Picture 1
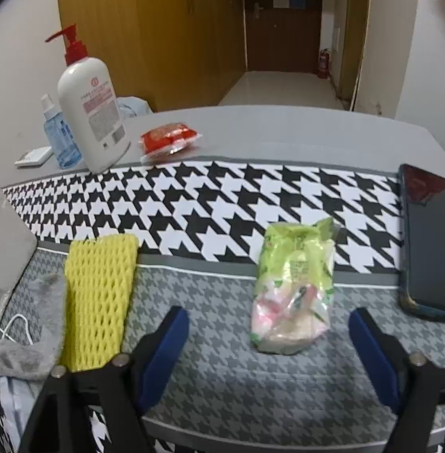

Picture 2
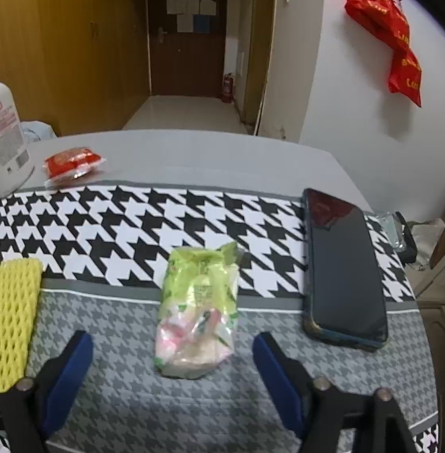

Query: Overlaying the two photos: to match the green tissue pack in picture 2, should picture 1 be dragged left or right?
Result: left
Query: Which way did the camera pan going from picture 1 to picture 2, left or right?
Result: right
